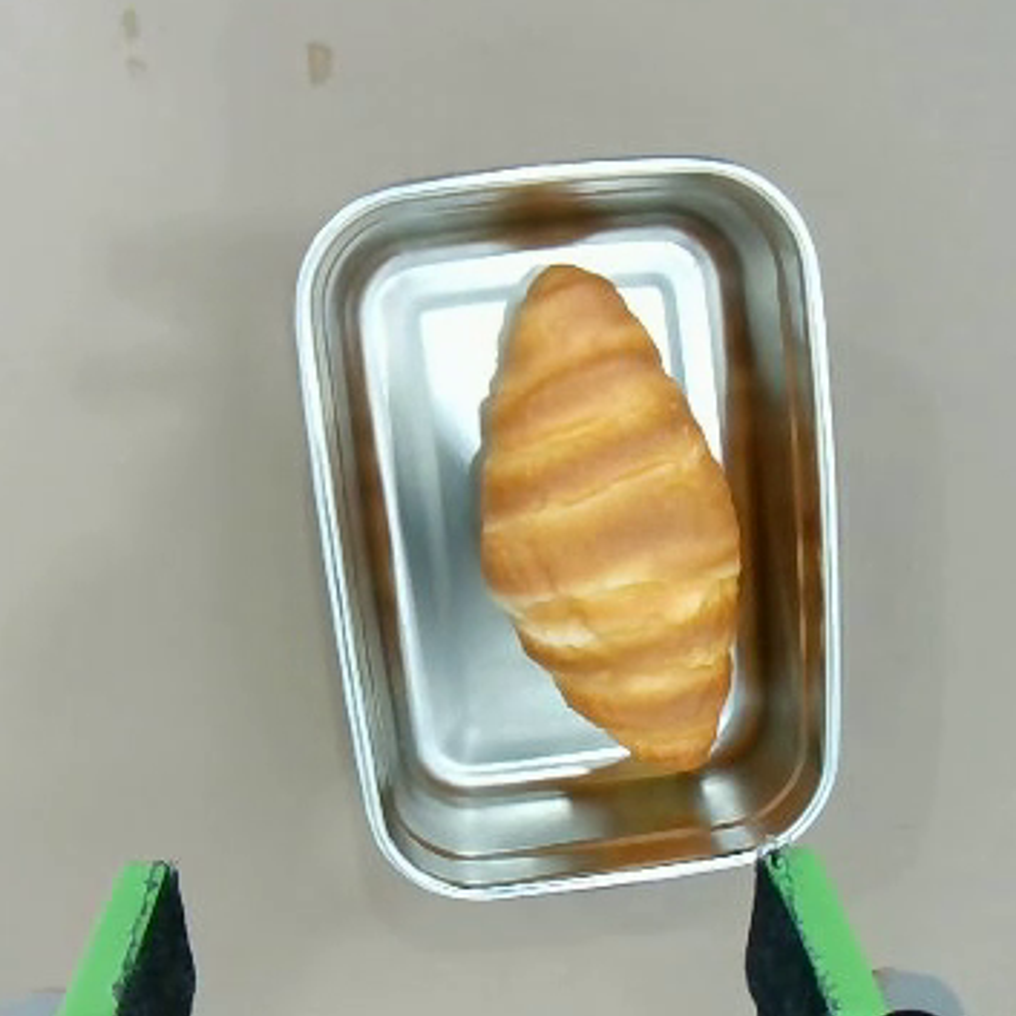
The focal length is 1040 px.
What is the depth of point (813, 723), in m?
0.28
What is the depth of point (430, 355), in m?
0.29
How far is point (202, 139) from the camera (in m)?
0.28
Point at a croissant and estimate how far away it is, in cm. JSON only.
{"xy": [611, 536], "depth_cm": 25.8}
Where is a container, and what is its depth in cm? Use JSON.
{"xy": [496, 792], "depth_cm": 32.5}
